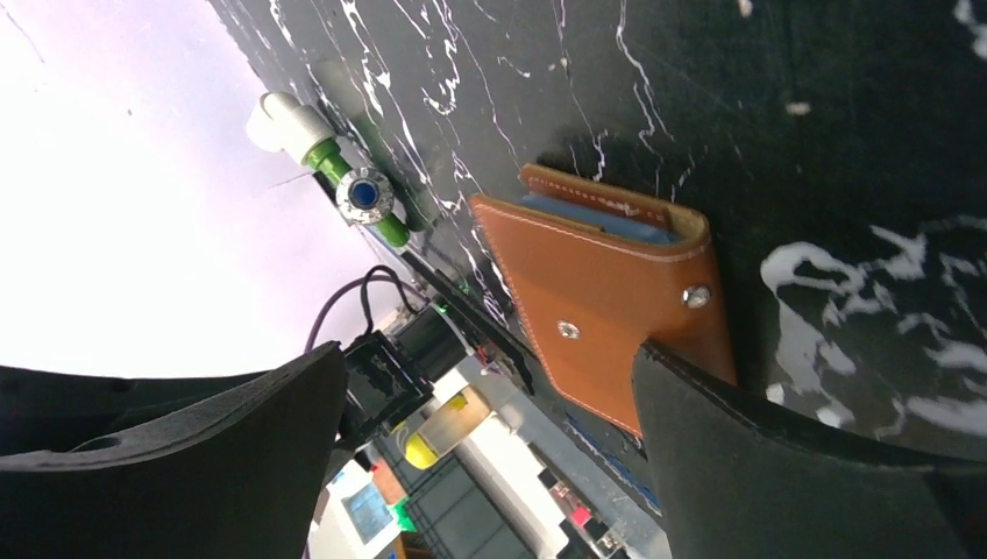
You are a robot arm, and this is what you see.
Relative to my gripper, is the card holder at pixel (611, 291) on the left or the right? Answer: right
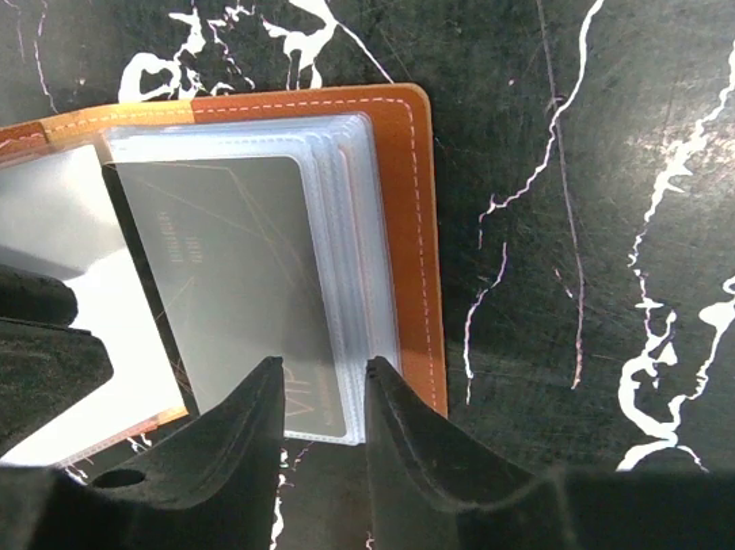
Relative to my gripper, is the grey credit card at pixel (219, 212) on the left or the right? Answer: left
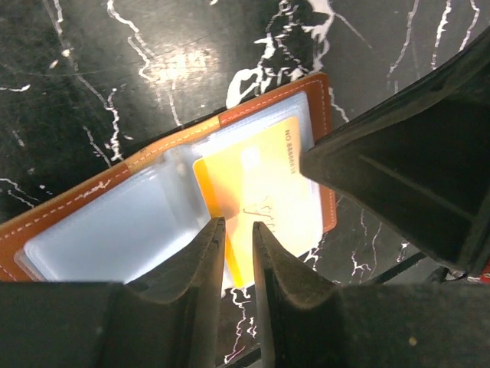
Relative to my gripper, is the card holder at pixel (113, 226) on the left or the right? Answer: left
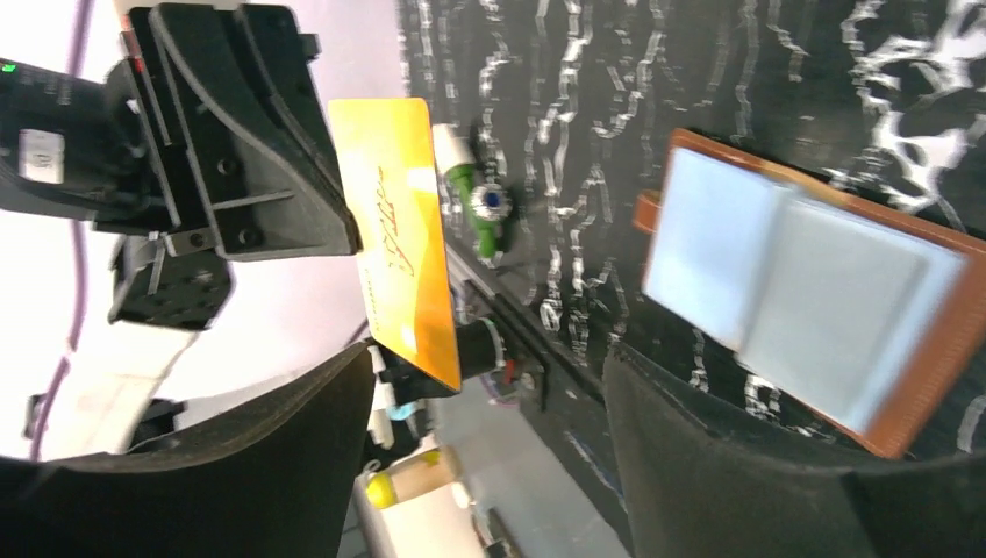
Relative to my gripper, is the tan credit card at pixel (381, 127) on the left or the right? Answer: left
